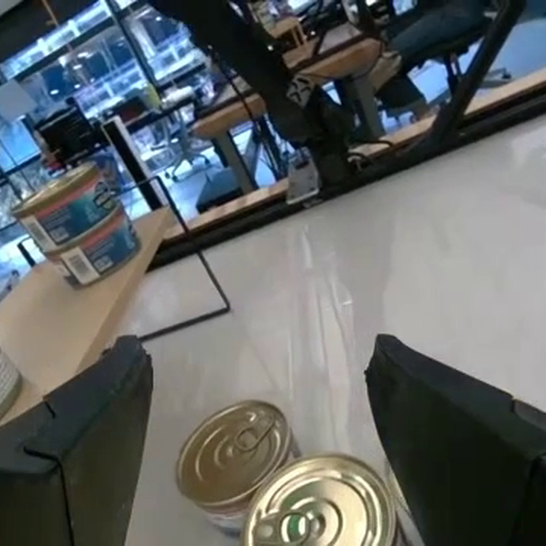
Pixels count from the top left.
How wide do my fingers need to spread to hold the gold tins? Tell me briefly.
Somewhere near 84 mm.
